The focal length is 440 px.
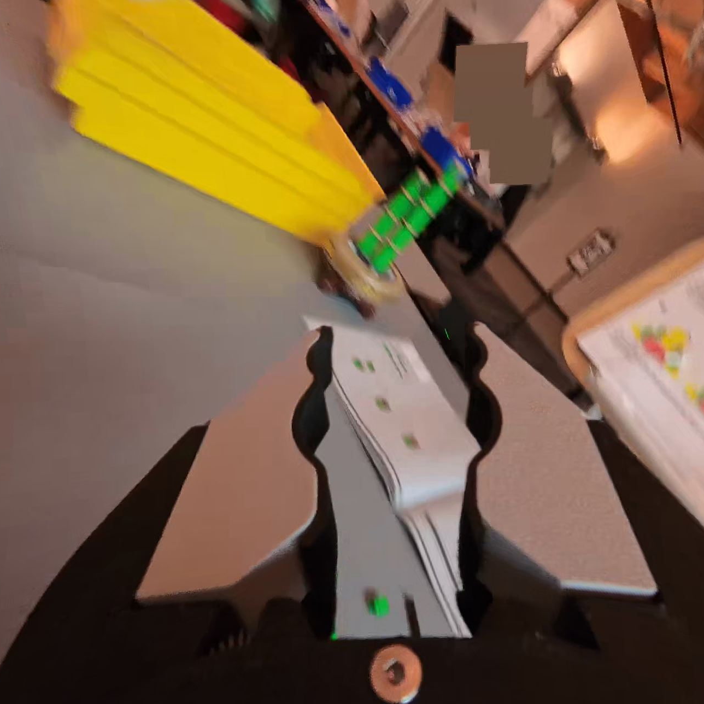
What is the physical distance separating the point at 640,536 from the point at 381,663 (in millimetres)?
45

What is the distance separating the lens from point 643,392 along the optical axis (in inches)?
17.25

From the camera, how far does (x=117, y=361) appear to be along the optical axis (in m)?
0.269

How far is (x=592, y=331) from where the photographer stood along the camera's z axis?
0.488 metres

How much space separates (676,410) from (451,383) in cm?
24.7

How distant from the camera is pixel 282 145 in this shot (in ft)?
1.447

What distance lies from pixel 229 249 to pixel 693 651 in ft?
1.401

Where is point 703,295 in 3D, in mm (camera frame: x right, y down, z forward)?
(394, -62, 449)

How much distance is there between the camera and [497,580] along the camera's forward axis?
0.068 m

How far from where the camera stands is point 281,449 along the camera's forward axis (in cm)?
8.8

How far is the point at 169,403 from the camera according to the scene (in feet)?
0.887

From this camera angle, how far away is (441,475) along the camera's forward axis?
0.376 m

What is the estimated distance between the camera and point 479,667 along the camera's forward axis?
48mm

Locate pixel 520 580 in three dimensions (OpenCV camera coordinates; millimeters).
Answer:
(26, 35, 63)

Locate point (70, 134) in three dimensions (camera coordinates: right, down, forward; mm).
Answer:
(-221, -173, 392)
